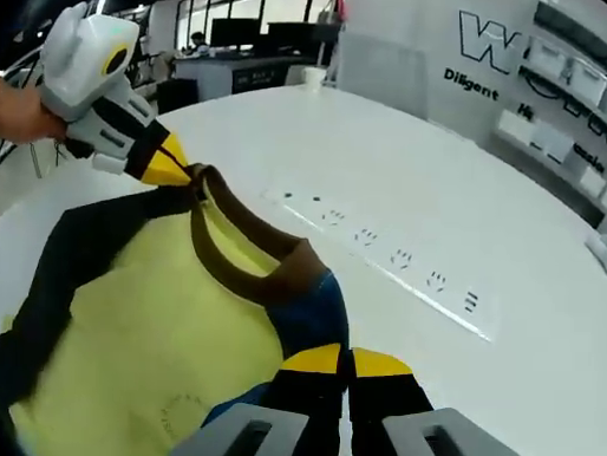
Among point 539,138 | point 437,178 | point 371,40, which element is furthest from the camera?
point 539,138

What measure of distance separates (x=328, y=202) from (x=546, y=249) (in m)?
0.367

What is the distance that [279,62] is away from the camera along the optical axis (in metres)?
1.818

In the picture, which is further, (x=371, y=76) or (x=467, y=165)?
(x=371, y=76)

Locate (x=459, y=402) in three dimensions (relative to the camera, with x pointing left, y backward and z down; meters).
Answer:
(-0.111, -0.125, 0.132)

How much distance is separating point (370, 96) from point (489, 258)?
868 millimetres

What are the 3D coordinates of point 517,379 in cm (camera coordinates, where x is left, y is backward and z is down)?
(-18.3, -12.8, 13.7)

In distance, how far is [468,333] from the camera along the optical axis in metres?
0.169

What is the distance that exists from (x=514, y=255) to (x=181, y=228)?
0.401 metres

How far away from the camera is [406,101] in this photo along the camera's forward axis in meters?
0.922

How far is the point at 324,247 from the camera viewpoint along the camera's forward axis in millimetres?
235

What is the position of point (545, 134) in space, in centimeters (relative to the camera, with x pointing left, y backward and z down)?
(-169.2, -106.1, -70.9)

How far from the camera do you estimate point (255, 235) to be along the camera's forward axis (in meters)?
0.185

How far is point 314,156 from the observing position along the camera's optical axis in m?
0.370

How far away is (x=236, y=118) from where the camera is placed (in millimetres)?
475

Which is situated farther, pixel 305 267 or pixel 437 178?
pixel 437 178

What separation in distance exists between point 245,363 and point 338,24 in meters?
2.532

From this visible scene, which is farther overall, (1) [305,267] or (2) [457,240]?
(2) [457,240]

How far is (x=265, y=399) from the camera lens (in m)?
0.064

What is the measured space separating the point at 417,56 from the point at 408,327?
1.168 metres

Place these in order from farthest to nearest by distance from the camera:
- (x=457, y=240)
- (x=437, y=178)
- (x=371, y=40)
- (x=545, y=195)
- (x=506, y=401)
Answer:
(x=371, y=40)
(x=545, y=195)
(x=437, y=178)
(x=457, y=240)
(x=506, y=401)

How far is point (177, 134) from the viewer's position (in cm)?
41.1

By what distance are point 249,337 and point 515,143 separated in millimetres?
1856
